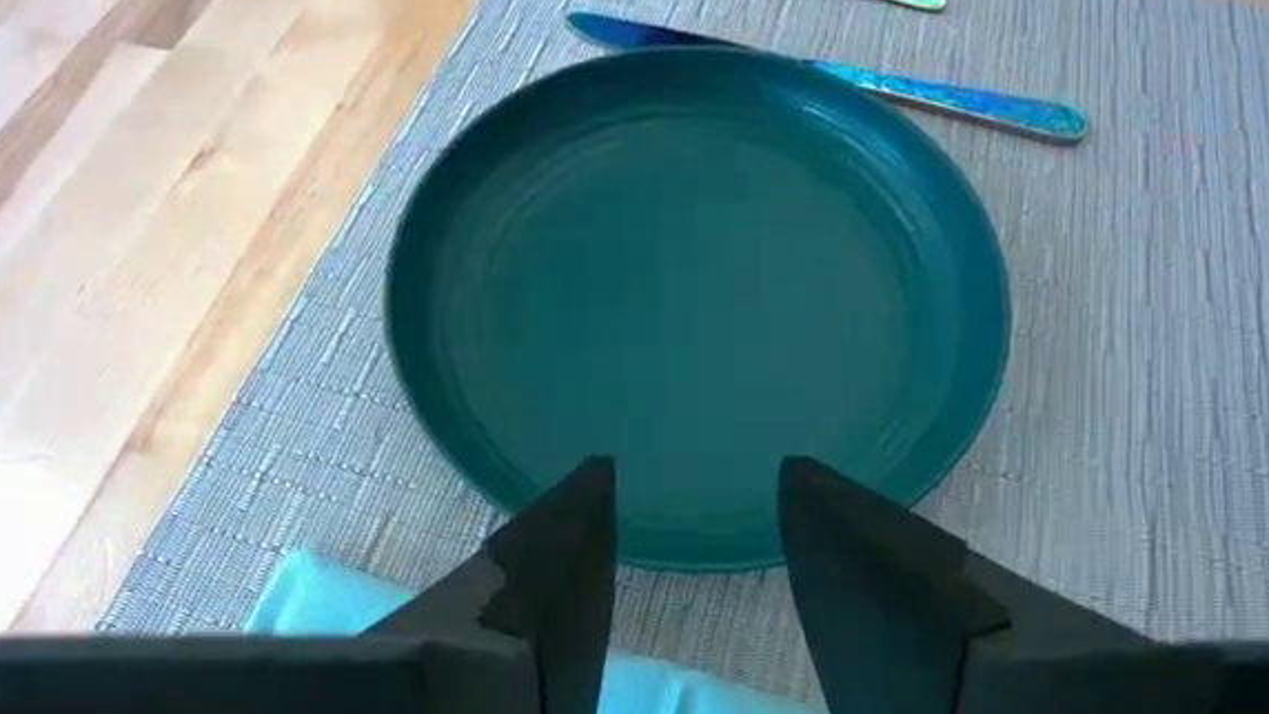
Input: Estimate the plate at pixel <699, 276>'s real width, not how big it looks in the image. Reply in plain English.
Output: Approximately 205 mm.
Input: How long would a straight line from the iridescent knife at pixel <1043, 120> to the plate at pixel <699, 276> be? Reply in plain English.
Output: approx 175 mm
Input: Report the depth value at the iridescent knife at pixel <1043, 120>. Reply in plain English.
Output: Maybe 311 mm.
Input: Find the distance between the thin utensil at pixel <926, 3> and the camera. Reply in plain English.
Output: About 353 mm from the camera.
